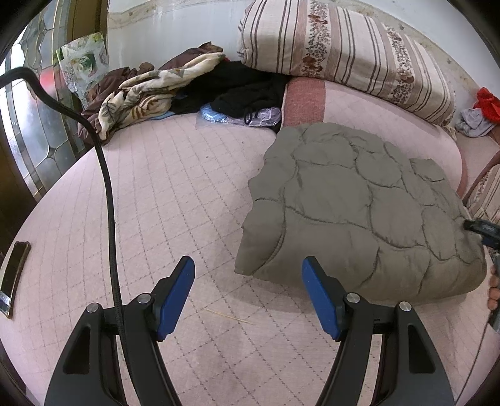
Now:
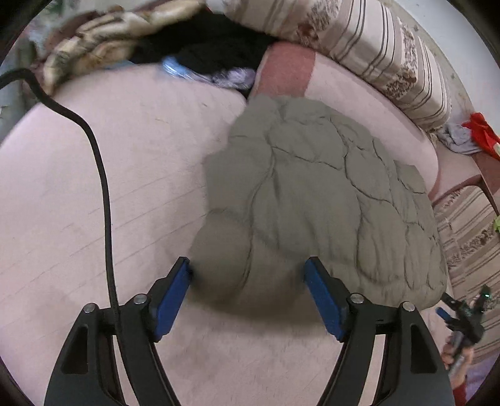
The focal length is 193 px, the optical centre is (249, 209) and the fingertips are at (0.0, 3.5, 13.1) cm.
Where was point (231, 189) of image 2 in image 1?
[269, 189]
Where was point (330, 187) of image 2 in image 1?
[341, 181]
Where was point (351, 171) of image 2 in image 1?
[361, 168]
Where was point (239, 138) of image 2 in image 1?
[271, 159]
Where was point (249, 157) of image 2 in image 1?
[279, 167]
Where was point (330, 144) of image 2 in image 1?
[341, 152]
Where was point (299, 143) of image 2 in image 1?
[316, 155]
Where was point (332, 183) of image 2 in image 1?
[343, 177]
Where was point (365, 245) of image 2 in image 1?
[376, 215]
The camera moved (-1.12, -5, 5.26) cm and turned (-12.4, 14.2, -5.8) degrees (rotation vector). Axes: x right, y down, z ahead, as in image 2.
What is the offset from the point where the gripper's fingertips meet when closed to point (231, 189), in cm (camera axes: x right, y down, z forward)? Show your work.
In image 1: (269, 189)
Lens distortion: small
Without the rotation = (269, 189) rotated by (12.4, -14.2, 5.8) degrees = (225, 145)
Parallax in y = 145 - 189 = -44 px
Pixels from centre = 145 - 209 = -64 px
Depth = (focal length * move down - pixels from centre * move ahead) / parallax = (193 * (-5) - (-64) * 5.26) / (-44) = (-965 - (-336.64)) / (-44) = -628.36 / (-44) = 14.3 cm
Right of the camera = (x - centre x) * depth / focal length = (231 - 249) * 14.3 / 193 = -1.3 cm
Down from the camera = (y - centre y) * depth / focal length = (189 - 209) * 14.3 / 193 = -1.5 cm
Offset = (right, down, depth) - fingertips = (-1.3, -1.5, 14.3) - (0.0, 3.5, 13.1) = (-1.3, -5.0, 1.2) cm
Between the fingers? no
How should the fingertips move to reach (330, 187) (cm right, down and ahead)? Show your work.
In image 1: (341, 181)
Lens distortion: small
Without the rotation = (341, 181) rotated by (12.4, -14.2, 5.8) degrees = (295, 147)
Parallax in y = 147 - 187 = -40 px
Pixels from centre = 147 - 209 = -62 px
Depth = (focal length * move down - pixels from centre * move ahead) / parallax = (193 * (-5) - (-62) * 5.26) / (-40) = (-965 - (-326.12)) / (-40) = -638.88 / (-40) = 16.0 cm
Right of the camera ≈ 7.2 cm
Down from the camera ≈ -1.9 cm
Offset = (right, down, depth) - fingertips = (7.2, -1.9, 16.0) - (0.0, 3.5, 13.1) = (7.2, -5.4, 2.9) cm
Between the fingers? no
